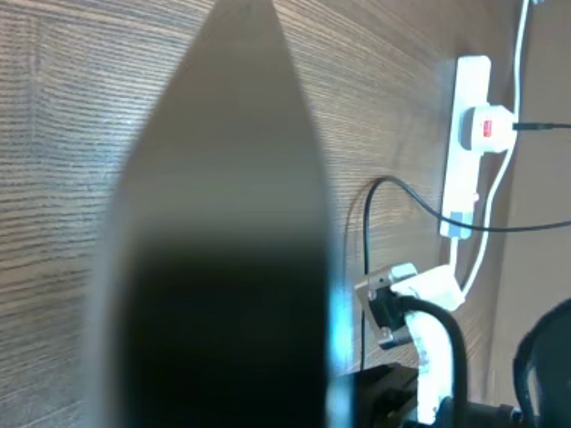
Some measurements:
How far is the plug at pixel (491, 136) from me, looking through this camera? roughly 0.509 meters
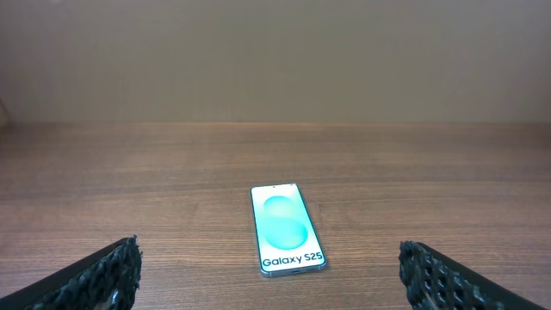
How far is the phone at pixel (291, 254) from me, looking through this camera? roughly 0.299 meters
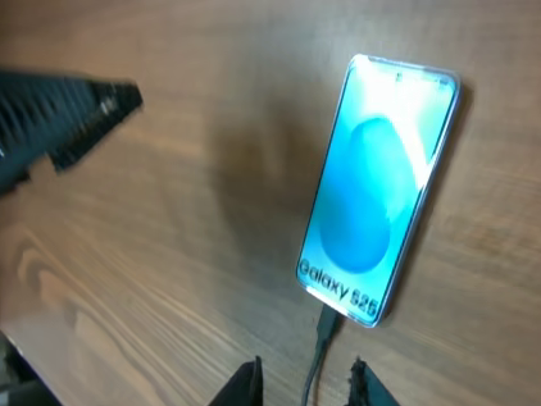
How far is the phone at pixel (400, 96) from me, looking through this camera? roughly 0.221 meters
